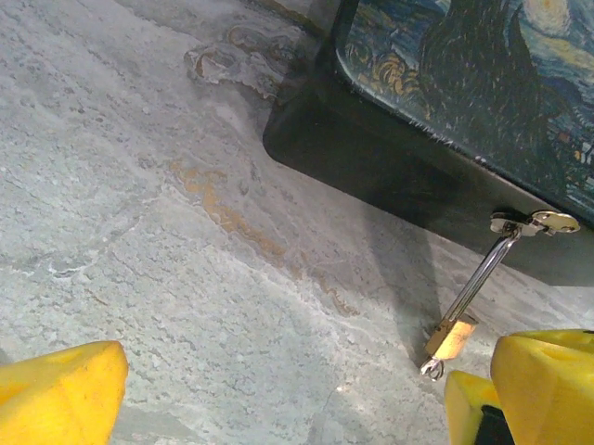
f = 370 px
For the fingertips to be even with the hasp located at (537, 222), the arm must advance 2.9 in.
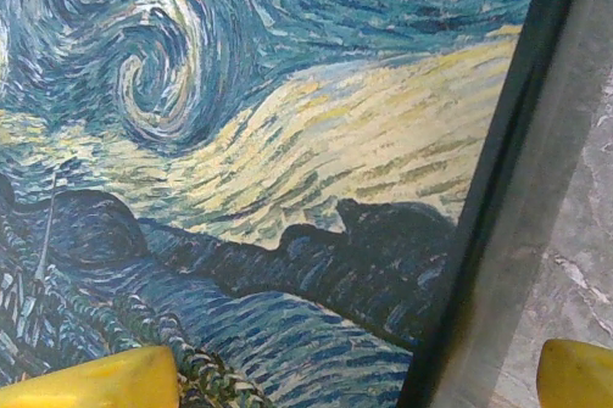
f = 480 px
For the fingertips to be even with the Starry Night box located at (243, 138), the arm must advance 0.4 in.
